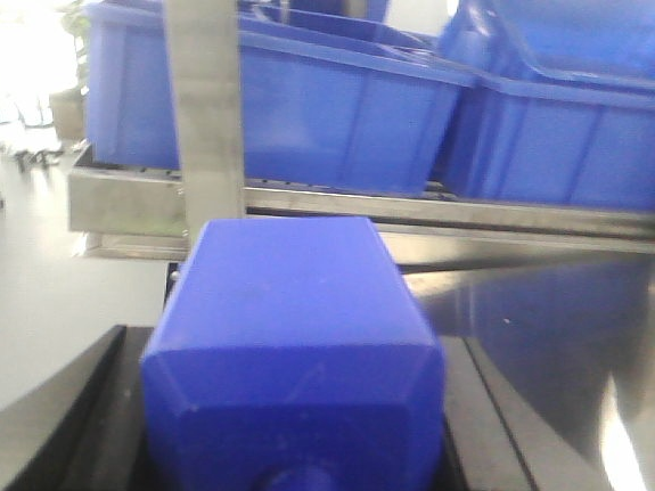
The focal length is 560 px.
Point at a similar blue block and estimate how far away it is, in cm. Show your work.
Pixel: (292, 330)
Endpoints: (142, 382), (443, 382)
Size in the image = 443 - 142 = 301 px
Real size ≈ 4.1 cm
Distance from the camera = focal length * real size / size in the image = 560 * 4.1 / 301 = 7.6 cm
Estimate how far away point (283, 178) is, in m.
0.719
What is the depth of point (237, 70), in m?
0.527
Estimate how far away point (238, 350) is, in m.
0.076
